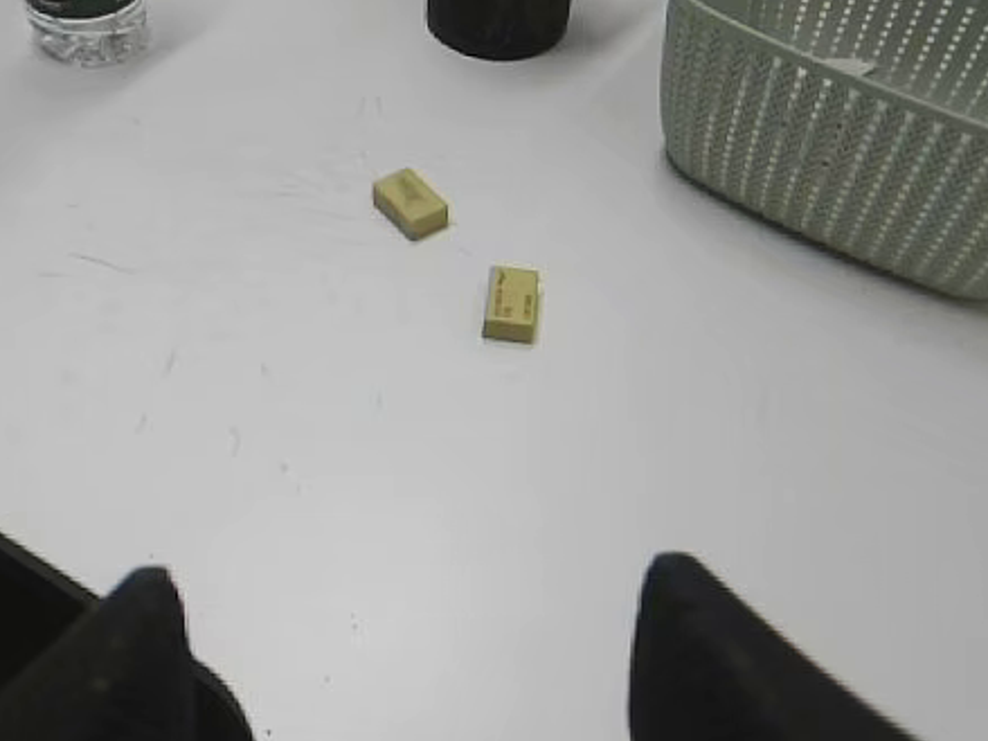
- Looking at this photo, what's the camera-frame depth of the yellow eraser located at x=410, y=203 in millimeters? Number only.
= 488
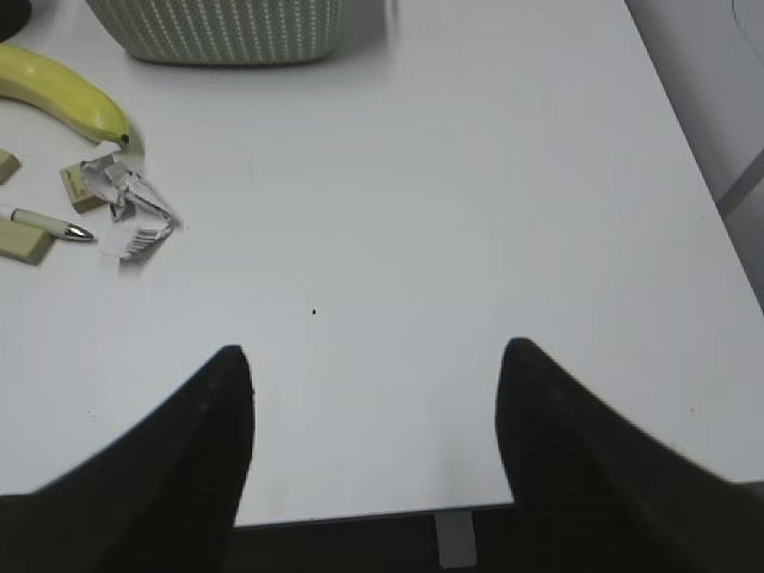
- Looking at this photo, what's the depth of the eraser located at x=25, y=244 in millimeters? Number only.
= 370
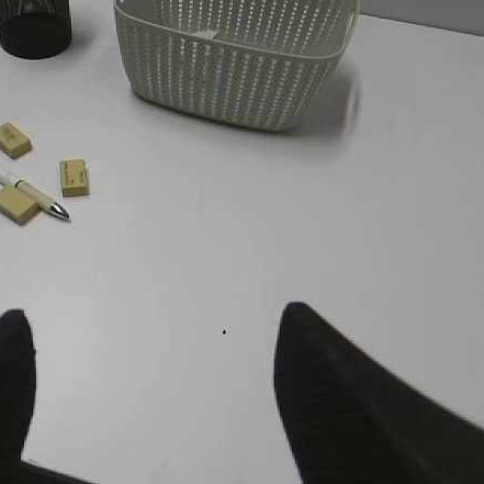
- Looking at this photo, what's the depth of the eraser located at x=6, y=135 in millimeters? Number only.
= 475
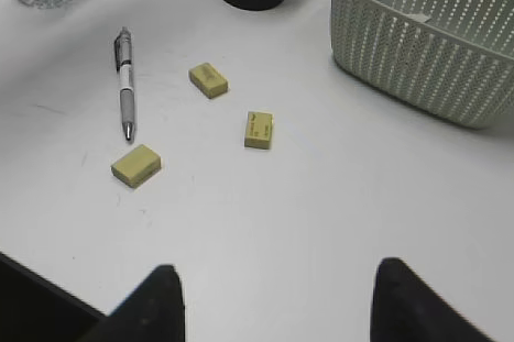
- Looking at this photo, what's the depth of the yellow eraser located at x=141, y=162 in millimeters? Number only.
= 416
